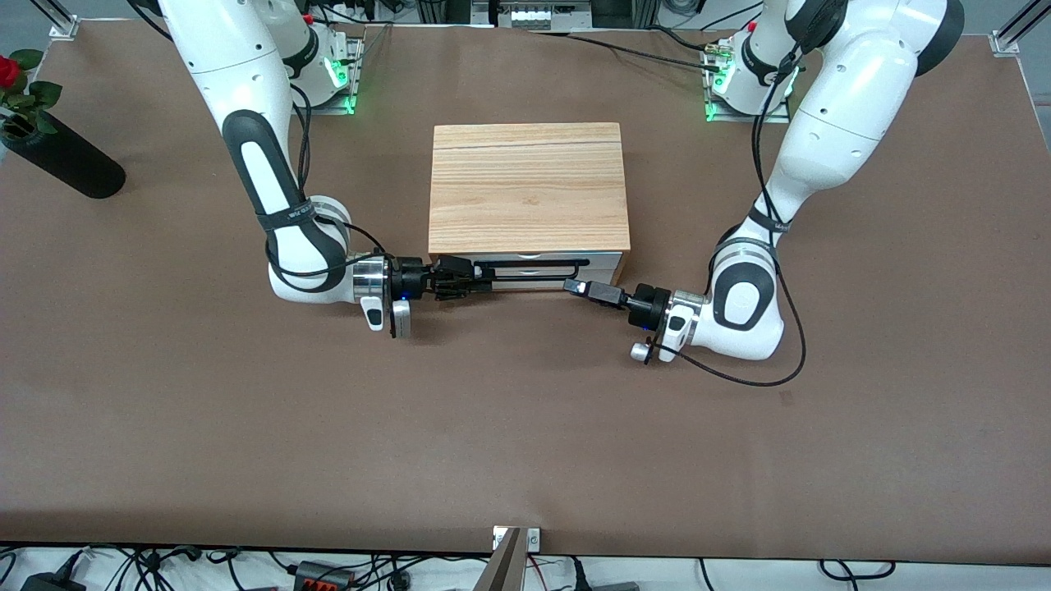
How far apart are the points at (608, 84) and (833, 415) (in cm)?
87.1
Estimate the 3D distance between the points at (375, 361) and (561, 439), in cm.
39.9
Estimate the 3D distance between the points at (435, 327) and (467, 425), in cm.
21.1
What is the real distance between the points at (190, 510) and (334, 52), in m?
1.034
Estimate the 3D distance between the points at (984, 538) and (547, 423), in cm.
81.3
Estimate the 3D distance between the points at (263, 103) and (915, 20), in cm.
81.7
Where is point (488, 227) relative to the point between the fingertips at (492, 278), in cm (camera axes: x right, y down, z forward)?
-0.5, -8.8, -3.1
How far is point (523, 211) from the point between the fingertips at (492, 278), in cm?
13.2
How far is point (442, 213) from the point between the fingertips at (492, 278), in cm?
14.5
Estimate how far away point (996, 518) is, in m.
0.977
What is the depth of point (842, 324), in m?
1.096
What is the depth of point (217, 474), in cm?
100.5
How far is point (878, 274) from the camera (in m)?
1.129
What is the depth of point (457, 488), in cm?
99.6
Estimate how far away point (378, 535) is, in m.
0.967
